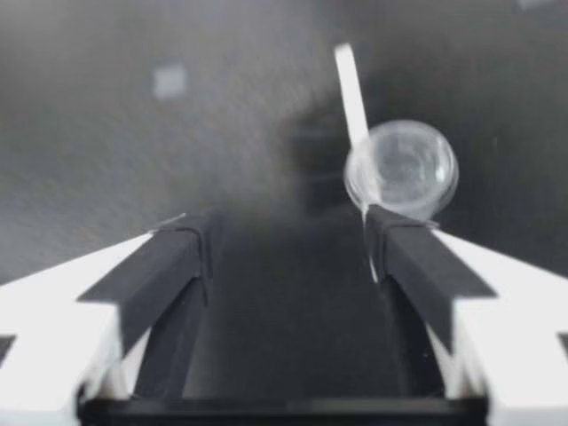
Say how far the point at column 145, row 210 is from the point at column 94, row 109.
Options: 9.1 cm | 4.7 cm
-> 9.1 cm
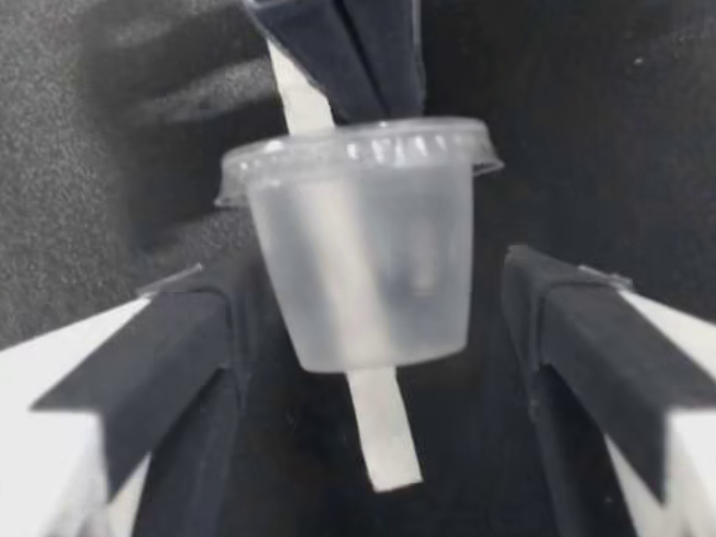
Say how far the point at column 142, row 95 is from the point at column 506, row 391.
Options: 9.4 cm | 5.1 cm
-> 9.4 cm
